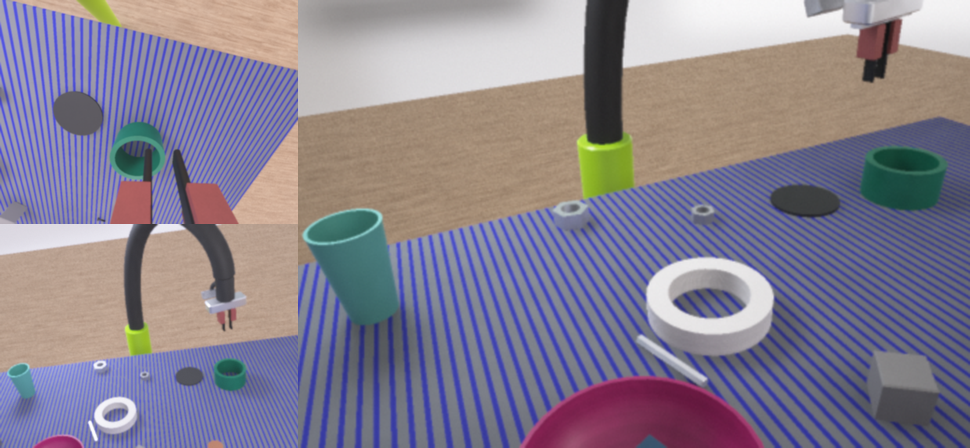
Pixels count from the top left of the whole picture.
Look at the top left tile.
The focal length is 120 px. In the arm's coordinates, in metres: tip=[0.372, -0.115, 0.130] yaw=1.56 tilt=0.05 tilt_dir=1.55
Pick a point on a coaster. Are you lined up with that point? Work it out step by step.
Coaster: at (78, 113)
Spot straight below the gripper: (153, 105)
Gap right in the picture ≈ -0.134 m
Gap up in the picture ≈ -0.014 m
Picture right, in the arm's axes = (cos(yaw), sin(yaw)) = (cos(1.56), sin(1.56)) = (0.011, 1.000)
Picture up, in the arm's axes = (-sin(yaw), cos(yaw)) = (-1.000, 0.011)
Move = gap right × picture right + gap up × picture up = -0.134 × (0.011, 1.000) + (-0.014) × (-1.000, 0.011) = (0.013, -0.134) m
New position = tip + move = (0.372, -0.115) + (0.013, -0.134) = (0.385, -0.249) m
Distance to move = √(0.013² + (-0.134)²) = 0.135 m
Lined up (within 0.02 m)? 0.135 ≥ 0.02, so no
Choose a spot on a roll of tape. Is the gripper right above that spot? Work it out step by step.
Roll of tape: at (132, 163)
Spot straight below the gripper: (153, 105)
Gap right in the picture ≈ -0.038 m
Gap up in the picture ≈ -0.114 m
Picture right, in the arm's axes = (cos(yaw), sin(yaw)) = (cos(1.56), sin(1.56)) = (0.011, 1.000)
Picture up, in the arm's axes = (-sin(yaw), cos(yaw)) = (-1.000, 0.011)
Move = gap right × picture right + gap up × picture up = -0.038 × (0.011, 1.000) + (-0.114) × (-1.000, 0.011) = (0.114, -0.039) m
New position = tip + move = (0.372, -0.115) + (0.114, -0.039) = (0.486, -0.154) m
Distance to move = √(0.114² + (-0.039)²) = 0.120 m
Lined up (within 0.02 m)? 0.120 ≥ 0.02, so no
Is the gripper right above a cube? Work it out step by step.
Cube: at (12, 213)
Spot straight below the gripper: (153, 105)
Gap right in the picture ≈ -0.328 m
Gap up in the picture ≈ -0.265 m
Picture right, in the arm's axes = (cos(yaw), sin(yaw)) = (cos(1.56), sin(1.56)) = (0.011, 1.000)
Picture up, in the arm's axes = (-sin(yaw), cos(yaw)) = (-1.000, 0.011)
Move = gap right × picture right + gap up × picture up = -0.328 × (0.011, 1.000) + (-0.265) × (-1.000, 0.011) = (0.261, -0.331) m
New position = tip + move = (0.372, -0.115) + (0.261, -0.331) = (0.633, -0.446) m
Distance to move = √(0.261² + (-0.331)²) = 0.422 m
Lined up (within 0.02 m)? 0.422 ≥ 0.02, so no
